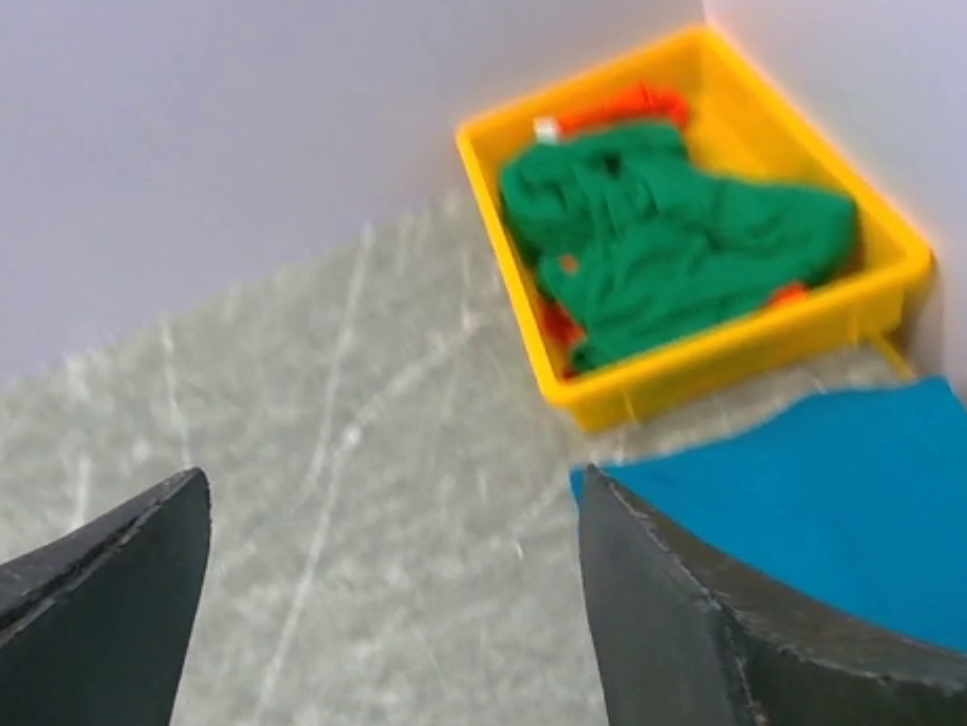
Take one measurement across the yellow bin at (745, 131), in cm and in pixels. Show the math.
True size ≈ 24.8 cm
Edges: (505, 281), (849, 165)
Size in pixels = sqrt((849 - 505)^2 + (281 - 165)^2) = 363 px
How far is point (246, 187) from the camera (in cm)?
80.4
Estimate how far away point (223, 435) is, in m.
0.727
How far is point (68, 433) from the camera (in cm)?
81.9
